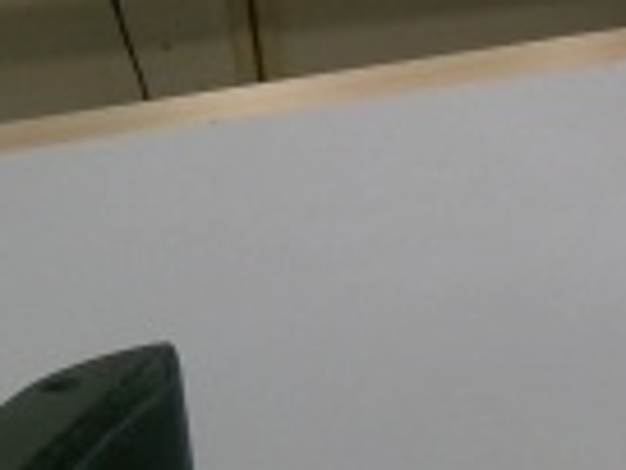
Q1. depth of the point at (273,52)
Give it in inches. Round it. Return JSON.
A1. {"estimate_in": 64}

Q2. What's the distance from my viewpoint to the point at (545,182)? Give it in inches. Round it. Return JSON.
A2. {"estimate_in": 15}

Q3. I'd like the distance from the camera to the point at (209,99). Give it in inches. Round it. Return JSON.
A3. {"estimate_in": 22}

